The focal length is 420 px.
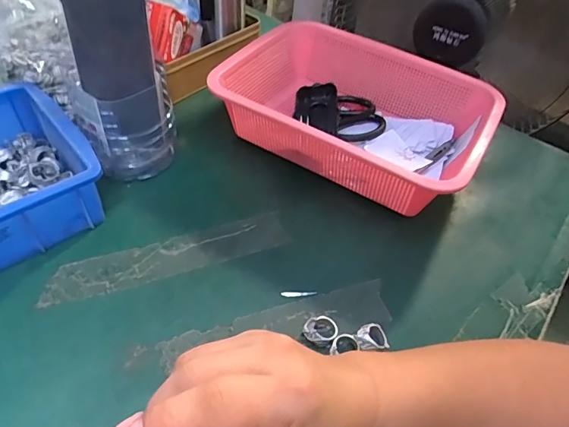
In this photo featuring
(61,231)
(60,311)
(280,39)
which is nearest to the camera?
(60,311)

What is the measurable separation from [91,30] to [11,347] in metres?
0.287

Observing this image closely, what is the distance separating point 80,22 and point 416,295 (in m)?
0.406

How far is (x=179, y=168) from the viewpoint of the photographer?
49.2 centimetres

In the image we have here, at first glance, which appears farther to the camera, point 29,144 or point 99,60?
point 29,144

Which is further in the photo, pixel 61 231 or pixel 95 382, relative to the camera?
pixel 61 231

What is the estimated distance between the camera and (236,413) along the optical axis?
173mm

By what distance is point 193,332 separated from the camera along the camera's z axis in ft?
1.181

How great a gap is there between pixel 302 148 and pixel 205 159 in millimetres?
121

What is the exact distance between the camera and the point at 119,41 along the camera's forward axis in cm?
40.4

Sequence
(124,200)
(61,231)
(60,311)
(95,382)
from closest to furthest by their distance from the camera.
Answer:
(95,382)
(60,311)
(61,231)
(124,200)

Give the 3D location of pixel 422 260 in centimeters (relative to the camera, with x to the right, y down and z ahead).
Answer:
(14.1, 4.9, 43.5)

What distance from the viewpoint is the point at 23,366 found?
1.083 feet

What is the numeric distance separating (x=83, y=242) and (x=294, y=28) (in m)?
0.378

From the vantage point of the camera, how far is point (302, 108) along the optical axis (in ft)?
1.753

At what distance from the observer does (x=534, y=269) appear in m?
0.440

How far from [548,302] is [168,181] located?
41.1 cm

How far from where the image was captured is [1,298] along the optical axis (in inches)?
14.38

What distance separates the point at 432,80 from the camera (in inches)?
20.80

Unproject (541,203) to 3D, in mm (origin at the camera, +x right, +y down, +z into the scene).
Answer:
(298, -12, 492)

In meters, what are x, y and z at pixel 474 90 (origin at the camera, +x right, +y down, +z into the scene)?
(0.223, -0.145, 0.498)

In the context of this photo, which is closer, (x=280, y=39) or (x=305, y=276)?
(x=305, y=276)

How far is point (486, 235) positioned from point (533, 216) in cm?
6.7
